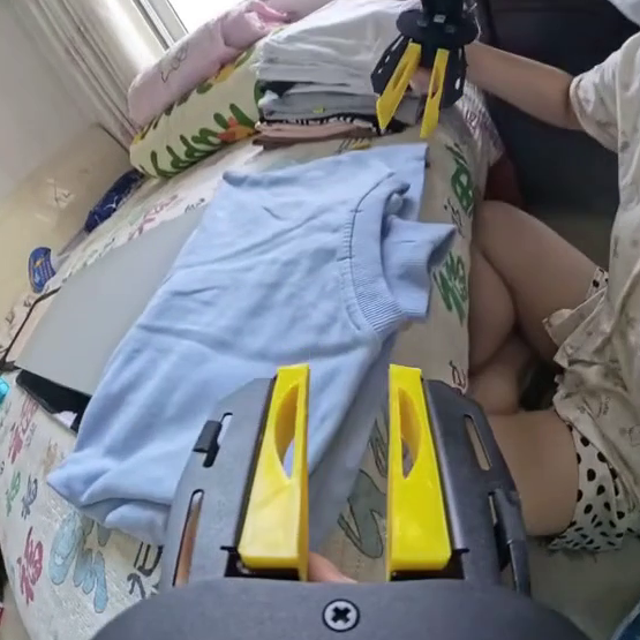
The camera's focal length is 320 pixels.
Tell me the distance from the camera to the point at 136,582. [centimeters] It's about 33.3 cm away.
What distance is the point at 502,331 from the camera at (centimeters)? I'd estimate 97.9 cm.
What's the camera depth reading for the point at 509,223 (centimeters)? The depth is 95.6 cm.
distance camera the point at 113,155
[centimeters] The depth is 344.7 cm.
